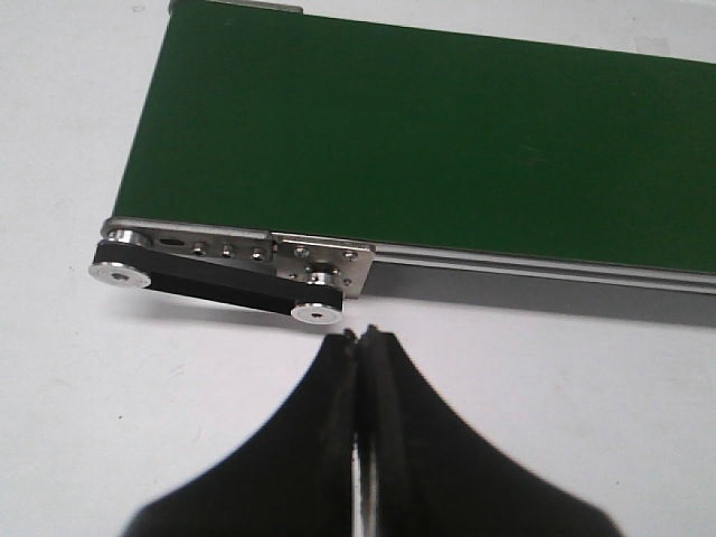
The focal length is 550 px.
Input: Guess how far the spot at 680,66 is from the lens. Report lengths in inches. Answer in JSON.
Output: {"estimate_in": 13.7}
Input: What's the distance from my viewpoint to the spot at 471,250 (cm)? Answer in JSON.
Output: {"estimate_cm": 27.5}
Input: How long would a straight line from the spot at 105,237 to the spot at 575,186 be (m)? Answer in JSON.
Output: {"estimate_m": 0.242}
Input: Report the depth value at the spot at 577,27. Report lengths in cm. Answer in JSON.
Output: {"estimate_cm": 46.0}
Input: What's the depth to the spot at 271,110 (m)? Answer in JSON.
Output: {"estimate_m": 0.301}
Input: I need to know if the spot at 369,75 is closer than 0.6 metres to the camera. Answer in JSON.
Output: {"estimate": true}
